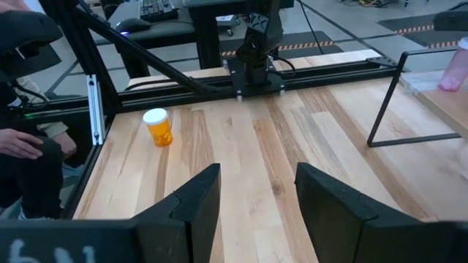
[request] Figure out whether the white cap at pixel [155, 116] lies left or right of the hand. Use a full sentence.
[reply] To reach the white cap at pixel [155, 116], the hand has to go left.
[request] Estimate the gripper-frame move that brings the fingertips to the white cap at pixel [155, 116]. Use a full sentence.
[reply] Using the gripper's own axes, the move from the fingertips to the white cap at pixel [155, 116] is 168 mm left, 74 mm down and 336 mm forward.
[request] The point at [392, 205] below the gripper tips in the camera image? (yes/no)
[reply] Yes.
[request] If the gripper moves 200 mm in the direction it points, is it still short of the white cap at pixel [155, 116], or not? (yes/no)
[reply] Yes.
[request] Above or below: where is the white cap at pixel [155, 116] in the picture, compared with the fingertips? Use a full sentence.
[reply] In the picture, the white cap at pixel [155, 116] is above the fingertips.
